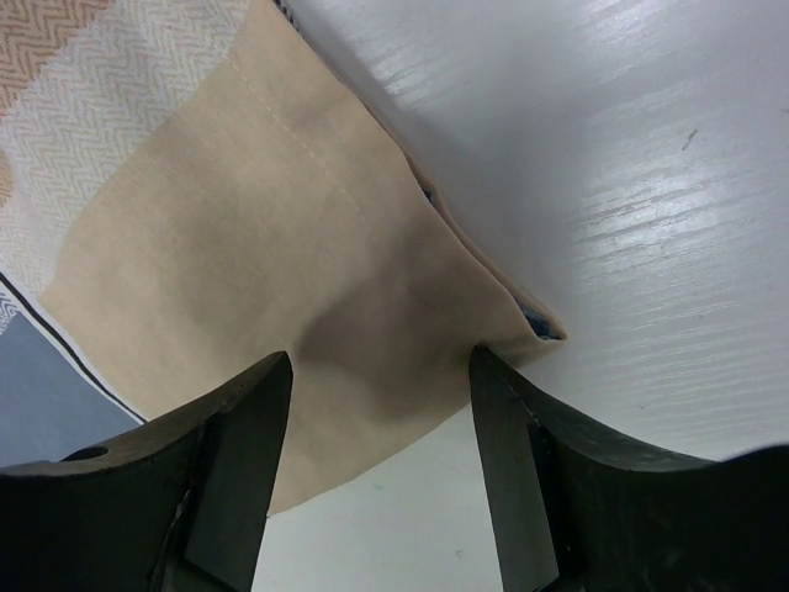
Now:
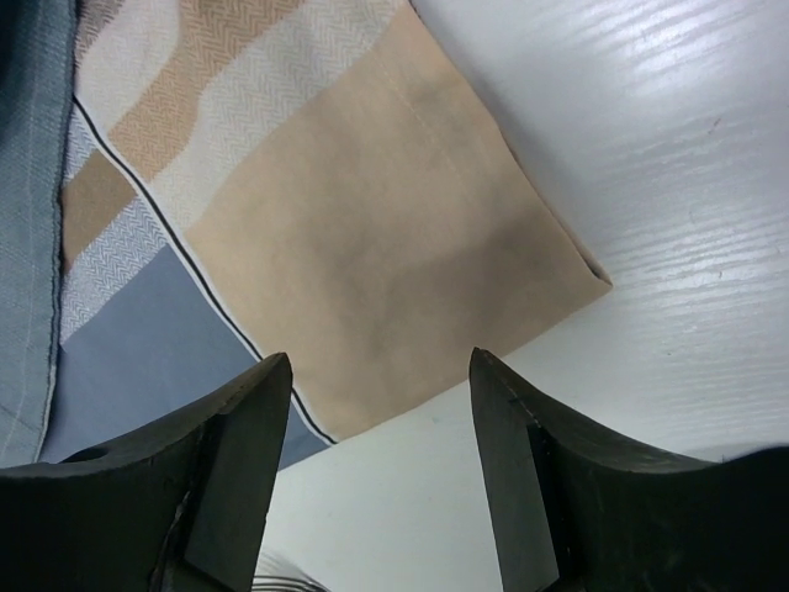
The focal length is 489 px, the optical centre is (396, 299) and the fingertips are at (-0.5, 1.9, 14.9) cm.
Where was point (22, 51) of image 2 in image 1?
out of view
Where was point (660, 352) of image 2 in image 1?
[631, 406]
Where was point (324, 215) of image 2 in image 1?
[201, 274]
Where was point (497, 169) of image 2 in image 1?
[412, 210]
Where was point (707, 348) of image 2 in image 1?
[684, 401]
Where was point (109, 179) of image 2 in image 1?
out of view
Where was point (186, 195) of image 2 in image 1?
[30, 251]
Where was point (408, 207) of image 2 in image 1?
[308, 258]
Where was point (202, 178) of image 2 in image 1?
[40, 234]
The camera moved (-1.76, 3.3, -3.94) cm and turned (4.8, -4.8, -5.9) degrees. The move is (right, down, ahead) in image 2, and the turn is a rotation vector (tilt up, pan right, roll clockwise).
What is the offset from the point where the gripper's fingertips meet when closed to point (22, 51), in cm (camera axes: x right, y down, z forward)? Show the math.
Match in image 1: out of view, so can't triangulate
Estimated depth ≈ 20.6 cm
Right of the camera ≈ -16.0 cm
Down from the camera ≈ -10.6 cm
Offset = (right, down, depth) − fingertips = (-16.0, -10.6, 20.6) − (-0.5, 1.9, 14.9) = (-15.5, -12.5, 5.7) cm
Is that point where the fingertips would close? no
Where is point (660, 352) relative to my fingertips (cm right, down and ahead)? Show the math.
Match in image 1: (631, 406)
Lens distortion: small
Corrected for the turn = (631, 406) rotated by (-4.8, 4.8, 5.9) degrees = (675, 484)
Parallax in y = 484 − 352 = 132 px
Pixels from centre = 484 − 299 = 185 px
Depth = (focal length × move down − pixels from centre × move ahead) / parallax = (489 × 3.3 − 185 × (-3.94)) / 132 = (1613.7 − (-728.9)) / 132 = 2342.6 / 132 = 17.7 cm
Right of the camera = (x − centre x) × depth / focal length = (660 − 396) × 17.7 / 489 = 9.6 cm
Down from the camera = (y − centre y) × depth / focal length = (352 − 299) × 17.7 / 489 = 1.9 cm
Offset = (right, down, depth) − fingertips = (9.6, 1.9, 17.7) − (-0.5, 1.9, 14.9) = (10.1, 0.0, 2.8) cm
Is that point where the fingertips would close? no
